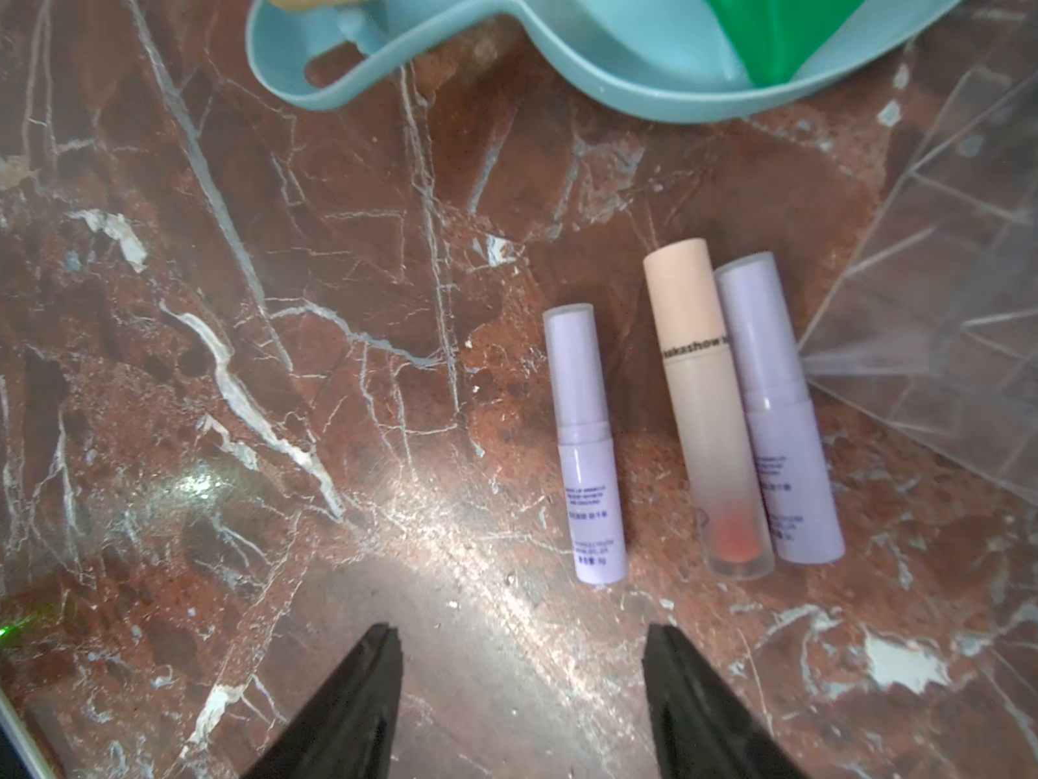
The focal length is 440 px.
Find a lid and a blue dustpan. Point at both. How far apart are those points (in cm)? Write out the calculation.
Lid: pixel (679, 282), depth ≈ 12.5 cm
Blue dustpan: pixel (649, 55), depth ≈ 13.8 cm
Difference across the image ≈ 7.0 cm
Depth difference = 13.8 - 12.5 = 1.3 cm
Distance = √(difference across the image² + depth difference²) = √(7.0² + 1.3²) = 7.1 cm
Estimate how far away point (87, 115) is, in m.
0.210
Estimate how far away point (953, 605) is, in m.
0.125
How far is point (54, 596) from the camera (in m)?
0.228
